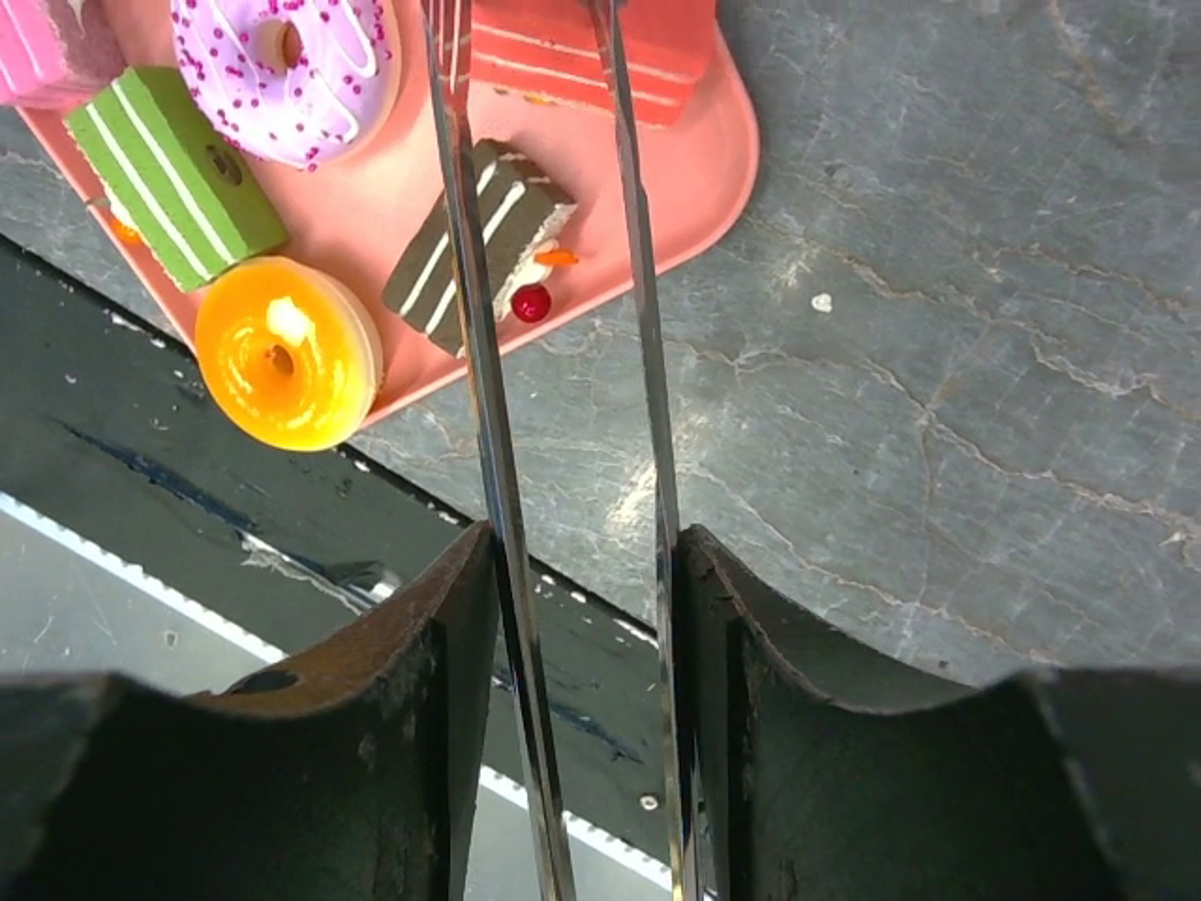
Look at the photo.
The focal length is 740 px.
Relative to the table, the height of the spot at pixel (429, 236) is 2.5 cm.
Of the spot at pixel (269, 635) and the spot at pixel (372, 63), the spot at pixel (269, 635) is lower.
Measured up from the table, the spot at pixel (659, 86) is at 3.1 cm.
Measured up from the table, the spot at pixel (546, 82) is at 3.3 cm.
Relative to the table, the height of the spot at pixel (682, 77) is 2.6 cm.
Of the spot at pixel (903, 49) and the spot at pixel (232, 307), the spot at pixel (232, 307) is higher.
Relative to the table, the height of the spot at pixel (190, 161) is 2.9 cm.
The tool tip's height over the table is 13.2 cm.
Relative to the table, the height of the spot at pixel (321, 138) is 3.2 cm.
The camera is 26.1 cm above the table.
